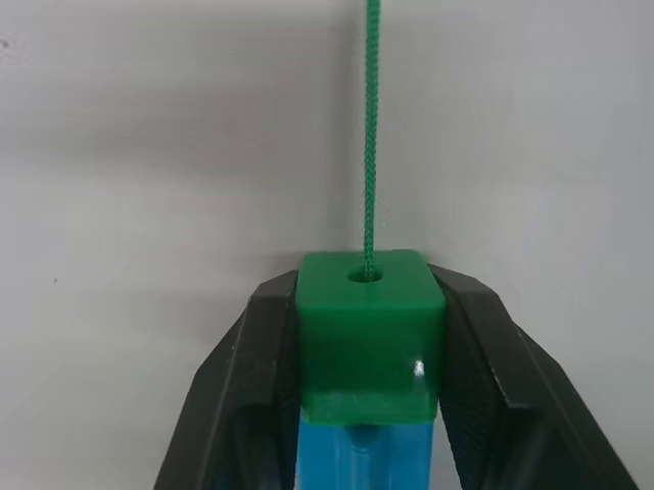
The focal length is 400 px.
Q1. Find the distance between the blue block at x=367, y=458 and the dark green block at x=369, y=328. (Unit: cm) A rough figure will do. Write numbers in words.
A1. Four centimetres.

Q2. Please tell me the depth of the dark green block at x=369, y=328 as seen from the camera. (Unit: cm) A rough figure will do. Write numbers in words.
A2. Seven centimetres.

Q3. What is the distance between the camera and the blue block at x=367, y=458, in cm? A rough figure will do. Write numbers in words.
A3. Nine centimetres.

